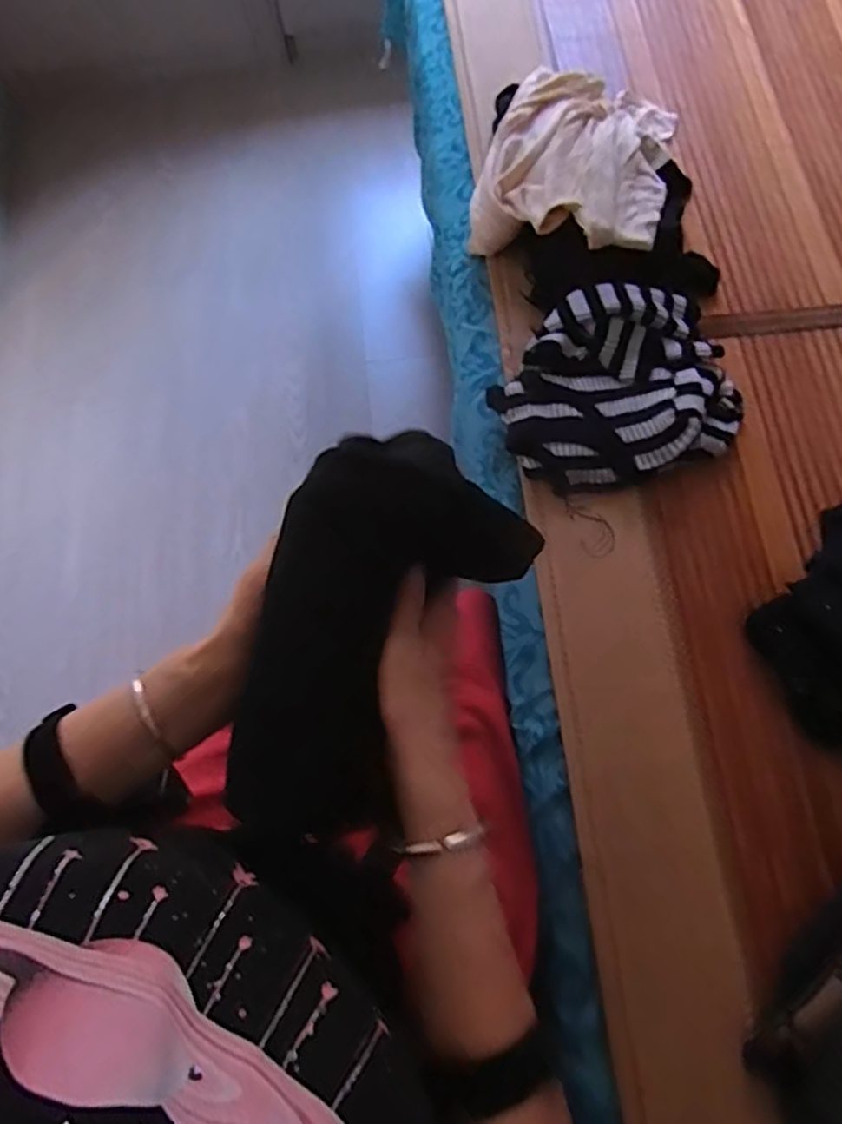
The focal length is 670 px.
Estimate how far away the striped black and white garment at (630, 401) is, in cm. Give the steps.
Edge pixels: (486, 397), (742, 397)
Real size ≈ 25.7 cm
Size in pixels = 742 - 486 = 256 px
Depth = focal length · real size / size in pixels = 670 · 25.7 / 256 = 67.3 cm
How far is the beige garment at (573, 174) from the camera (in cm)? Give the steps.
Edge pixels: (471, 197), (666, 196)
Real size ≈ 22.1 cm
Size in pixels = √((666 - 471)² + (197 - 196)²) = 195 px
Depth = focal length · real size / size in pixels = 670 · 22.1 / 195 = 75.9 cm
